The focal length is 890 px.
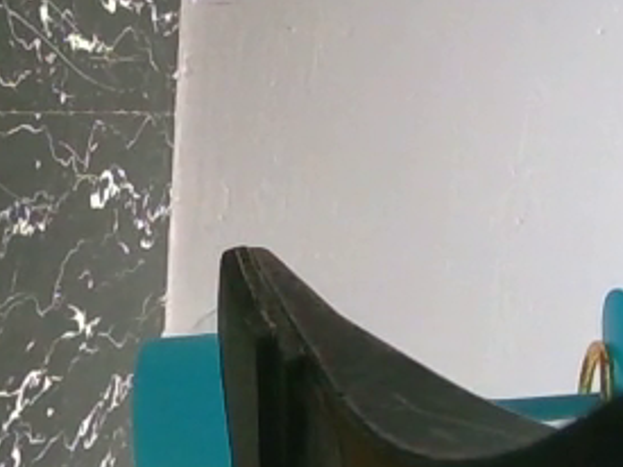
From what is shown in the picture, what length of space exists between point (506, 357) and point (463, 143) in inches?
7.07

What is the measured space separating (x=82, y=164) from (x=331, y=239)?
29.0 centimetres

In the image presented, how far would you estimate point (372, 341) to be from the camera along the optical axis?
104 millimetres

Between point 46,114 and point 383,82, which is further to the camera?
point 383,82

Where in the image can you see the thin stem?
(542,406)

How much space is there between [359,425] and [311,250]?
0.708m

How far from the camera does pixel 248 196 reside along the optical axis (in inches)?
30.63

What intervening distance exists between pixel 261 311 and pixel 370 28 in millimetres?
666

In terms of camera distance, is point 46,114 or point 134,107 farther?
point 134,107

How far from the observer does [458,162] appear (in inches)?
30.10

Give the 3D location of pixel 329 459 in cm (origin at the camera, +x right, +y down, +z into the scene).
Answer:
(0.1, 2.0, 8.2)

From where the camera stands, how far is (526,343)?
78.2 centimetres

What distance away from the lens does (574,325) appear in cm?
77.6

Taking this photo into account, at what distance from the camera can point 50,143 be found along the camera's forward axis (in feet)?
1.598

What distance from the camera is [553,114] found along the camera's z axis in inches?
29.70

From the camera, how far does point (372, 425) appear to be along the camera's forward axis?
2.90 inches

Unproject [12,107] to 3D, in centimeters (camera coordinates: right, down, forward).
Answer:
(-15.2, -6.4, 43.5)
